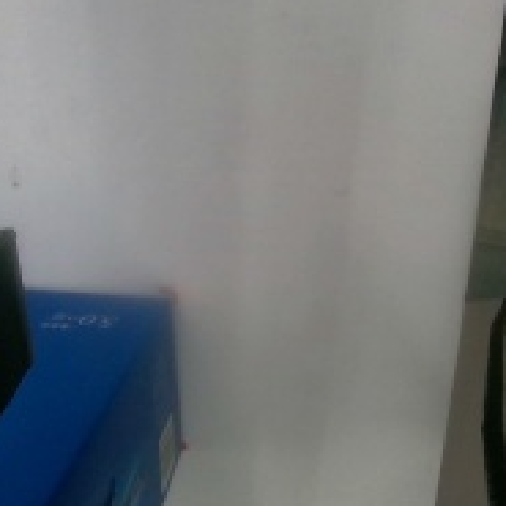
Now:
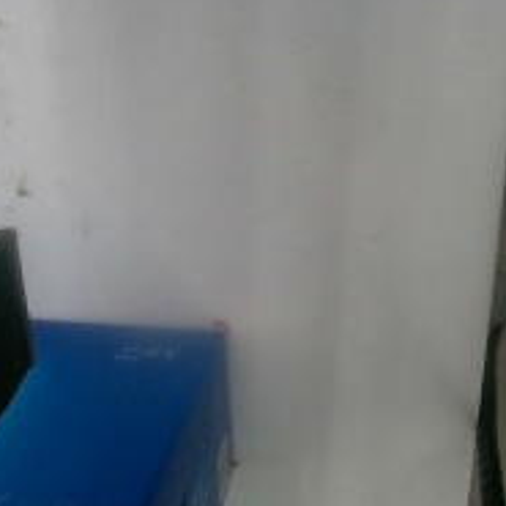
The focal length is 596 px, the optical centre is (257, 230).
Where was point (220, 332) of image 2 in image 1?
[166, 300]
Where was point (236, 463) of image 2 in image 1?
[185, 446]
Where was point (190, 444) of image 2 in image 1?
[122, 426]
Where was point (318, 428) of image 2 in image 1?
[276, 409]
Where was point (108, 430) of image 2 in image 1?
[22, 409]
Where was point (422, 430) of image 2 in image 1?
[390, 413]
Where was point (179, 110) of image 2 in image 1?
[120, 42]
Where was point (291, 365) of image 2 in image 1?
[246, 339]
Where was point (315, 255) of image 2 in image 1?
[275, 215]
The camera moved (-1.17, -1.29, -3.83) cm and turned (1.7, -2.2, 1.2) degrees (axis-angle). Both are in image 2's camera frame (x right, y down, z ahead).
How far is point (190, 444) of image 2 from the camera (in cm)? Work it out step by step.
Match in image 1: (122, 426)
Lens distortion: small
Corrected for the turn = (122, 426) rotated by (-1.7, 2.2, -1.2) degrees = (149, 447)
Parallax in x = 149 - 190 = -41 px
Pixels from centre = 149 - 257 = -108 px
Depth = (focal length · move right - pixels from centre · move ahead) / parallax = (596 · (-1.17) - (-108) · (-3.83)) / (-41) = (-697.32 - 413.64) / (-41) = -1110.96 / (-41) = 27.1 cm
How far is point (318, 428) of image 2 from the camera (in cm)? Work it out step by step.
Match in image 1: (276, 409)
Lens distortion: small
Corrected for the turn = (276, 409) rotated by (-1.7, 2.2, -1.2) degrees = (303, 428)
Parallax in x = 303 - 318 = -15 px
Pixels from centre = 303 - 257 = 46 px
Depth = (focal length · move right - pixels from centre · move ahead) / parallax = (596 · (-1.17) - 46 · (-3.83)) / (-15) = (-697.32 - (-176.18)) / (-15) = -521.14 / (-15) = 34.7 cm
